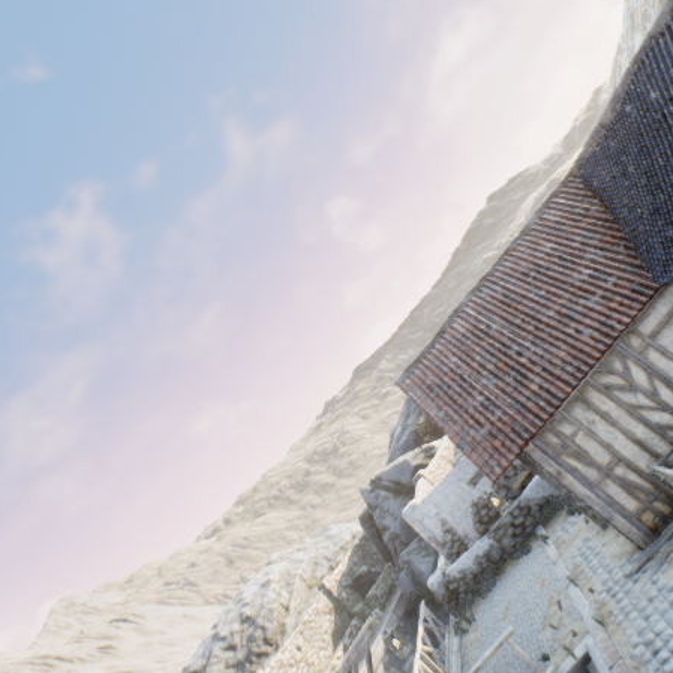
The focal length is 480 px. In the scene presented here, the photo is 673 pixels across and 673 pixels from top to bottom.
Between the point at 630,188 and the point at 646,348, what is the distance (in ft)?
11.3

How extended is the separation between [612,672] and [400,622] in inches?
685

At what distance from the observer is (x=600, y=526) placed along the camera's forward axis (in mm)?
12036

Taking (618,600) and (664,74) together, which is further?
(618,600)

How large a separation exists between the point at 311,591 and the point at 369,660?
942 inches

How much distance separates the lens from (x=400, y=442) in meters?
32.3

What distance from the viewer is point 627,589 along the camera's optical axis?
970 centimetres

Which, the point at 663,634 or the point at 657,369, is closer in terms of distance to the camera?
the point at 663,634

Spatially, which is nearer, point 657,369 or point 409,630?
point 657,369

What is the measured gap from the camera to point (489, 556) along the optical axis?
16.4 m

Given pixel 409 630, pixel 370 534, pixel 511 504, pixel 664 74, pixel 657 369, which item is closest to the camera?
pixel 664 74

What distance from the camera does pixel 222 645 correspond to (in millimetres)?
31770

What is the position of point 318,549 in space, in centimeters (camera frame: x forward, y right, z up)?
(3730, -135, -1573)

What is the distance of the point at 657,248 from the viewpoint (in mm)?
9606

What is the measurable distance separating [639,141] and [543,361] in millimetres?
4906

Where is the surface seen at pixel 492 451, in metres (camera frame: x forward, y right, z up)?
(10.82, 3.43, -2.47)

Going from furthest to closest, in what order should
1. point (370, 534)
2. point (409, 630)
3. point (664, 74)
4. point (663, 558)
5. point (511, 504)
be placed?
1. point (370, 534)
2. point (409, 630)
3. point (511, 504)
4. point (663, 558)
5. point (664, 74)

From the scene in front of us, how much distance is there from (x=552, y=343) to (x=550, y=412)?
169 centimetres

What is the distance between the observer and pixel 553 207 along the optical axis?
517 inches

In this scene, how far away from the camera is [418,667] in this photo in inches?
507

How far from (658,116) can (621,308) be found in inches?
152

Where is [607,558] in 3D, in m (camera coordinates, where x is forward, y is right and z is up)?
(11.07, 5.97, -4.81)

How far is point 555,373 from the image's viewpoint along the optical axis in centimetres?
1063
